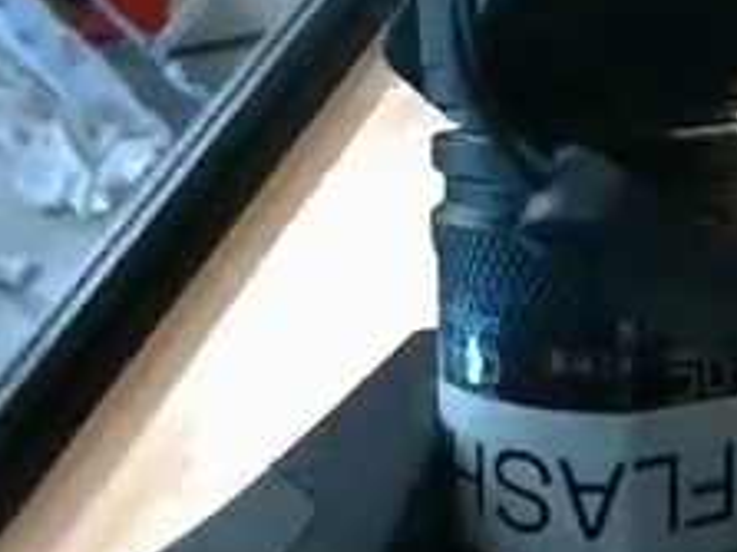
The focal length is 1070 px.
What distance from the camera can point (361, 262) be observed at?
272 millimetres

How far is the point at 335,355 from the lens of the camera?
0.829ft

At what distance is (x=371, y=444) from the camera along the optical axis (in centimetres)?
8.0

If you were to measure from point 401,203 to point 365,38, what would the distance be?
102 mm

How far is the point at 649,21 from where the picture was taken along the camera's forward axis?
0.242 feet

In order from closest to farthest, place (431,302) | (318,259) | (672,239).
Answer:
(672,239) → (431,302) → (318,259)

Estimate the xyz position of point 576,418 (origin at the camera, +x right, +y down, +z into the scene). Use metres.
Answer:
(0.015, 0.010, 0.075)

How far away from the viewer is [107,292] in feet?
1.037

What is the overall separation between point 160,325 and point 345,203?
68 millimetres

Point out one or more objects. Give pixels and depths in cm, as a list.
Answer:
- flashlight [596, 467]: 7.5 cm

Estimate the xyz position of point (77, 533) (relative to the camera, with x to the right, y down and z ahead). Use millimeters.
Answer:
(-69, 62, 275)

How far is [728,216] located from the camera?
7.6 centimetres

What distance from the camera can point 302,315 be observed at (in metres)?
0.275

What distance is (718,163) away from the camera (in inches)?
2.97

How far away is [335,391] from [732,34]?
0.179 m

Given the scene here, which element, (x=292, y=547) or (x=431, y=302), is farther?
(x=431, y=302)
